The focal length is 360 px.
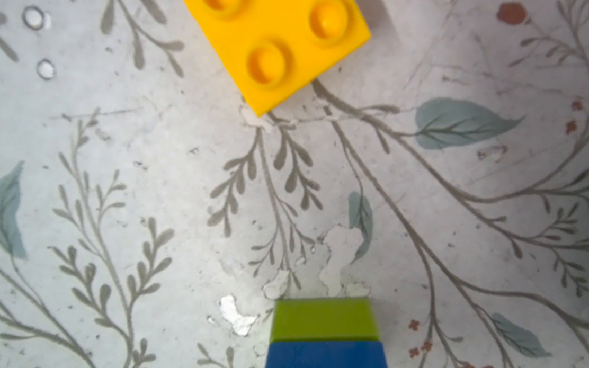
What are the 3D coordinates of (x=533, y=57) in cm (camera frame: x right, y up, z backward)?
(6.9, 3.4, -9.8)

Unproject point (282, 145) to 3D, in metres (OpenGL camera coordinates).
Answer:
(-0.003, 0.010, -0.107)

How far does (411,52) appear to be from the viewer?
3.92 inches

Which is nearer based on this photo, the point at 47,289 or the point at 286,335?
the point at 286,335

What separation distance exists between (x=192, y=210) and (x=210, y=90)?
0.034 meters

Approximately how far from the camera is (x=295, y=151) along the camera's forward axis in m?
0.107

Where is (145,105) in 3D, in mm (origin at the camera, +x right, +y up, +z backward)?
(-41, 20, -106)

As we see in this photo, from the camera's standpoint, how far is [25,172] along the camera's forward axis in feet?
0.367

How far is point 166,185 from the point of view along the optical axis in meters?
0.111

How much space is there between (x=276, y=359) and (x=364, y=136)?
6.2 centimetres

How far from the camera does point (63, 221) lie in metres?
0.115

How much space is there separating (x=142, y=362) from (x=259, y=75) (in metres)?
0.101

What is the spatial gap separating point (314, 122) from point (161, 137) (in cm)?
4.5

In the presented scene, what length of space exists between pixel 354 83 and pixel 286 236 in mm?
48

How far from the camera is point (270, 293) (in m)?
0.118

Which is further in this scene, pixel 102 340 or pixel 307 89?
pixel 102 340

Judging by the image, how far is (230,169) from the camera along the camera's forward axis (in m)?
0.109

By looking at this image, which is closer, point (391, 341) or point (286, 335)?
point (286, 335)

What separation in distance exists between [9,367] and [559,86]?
0.645 ft

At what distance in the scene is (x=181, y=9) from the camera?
0.101 metres

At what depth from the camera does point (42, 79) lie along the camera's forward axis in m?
0.106
